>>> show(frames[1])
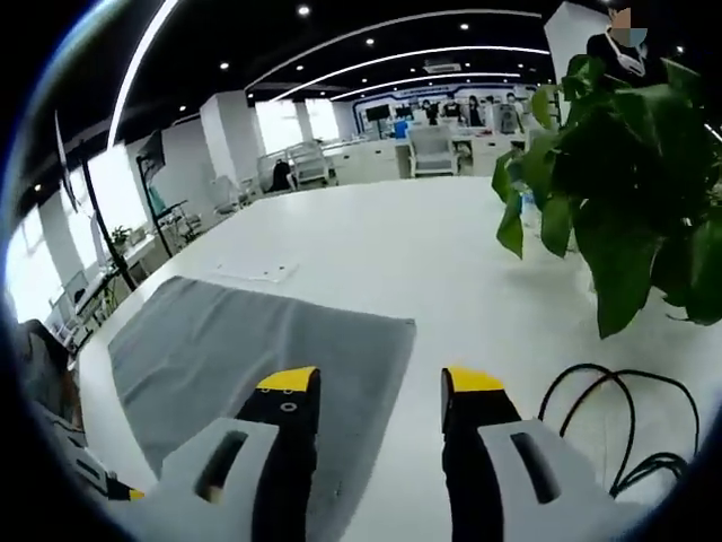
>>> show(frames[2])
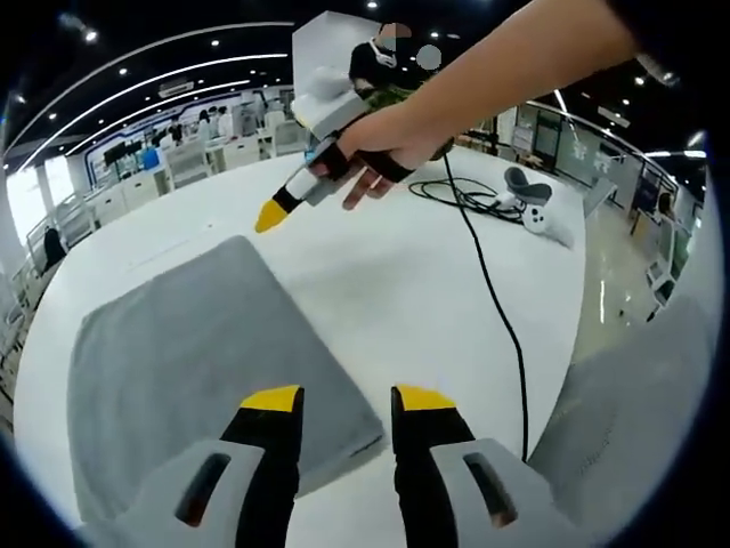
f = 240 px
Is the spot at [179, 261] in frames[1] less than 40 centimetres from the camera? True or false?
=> false
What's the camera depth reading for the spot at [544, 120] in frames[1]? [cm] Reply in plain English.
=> Approximately 21.7 centimetres.
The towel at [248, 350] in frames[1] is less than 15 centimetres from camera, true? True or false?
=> false
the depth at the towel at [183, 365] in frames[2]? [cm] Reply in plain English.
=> 18.7 centimetres.
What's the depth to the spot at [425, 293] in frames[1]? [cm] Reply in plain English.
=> I'd say 30.5 centimetres.
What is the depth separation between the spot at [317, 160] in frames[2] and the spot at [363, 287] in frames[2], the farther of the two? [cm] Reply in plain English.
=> Roughly 7.0 centimetres farther from the camera.
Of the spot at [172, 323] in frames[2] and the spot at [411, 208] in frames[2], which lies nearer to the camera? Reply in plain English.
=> Should be the spot at [172, 323] in frames[2].
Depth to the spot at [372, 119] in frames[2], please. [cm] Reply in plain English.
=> Close to 19.6 centimetres.
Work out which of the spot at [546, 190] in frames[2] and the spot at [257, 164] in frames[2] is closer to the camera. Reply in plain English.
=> Going with the spot at [546, 190] in frames[2].
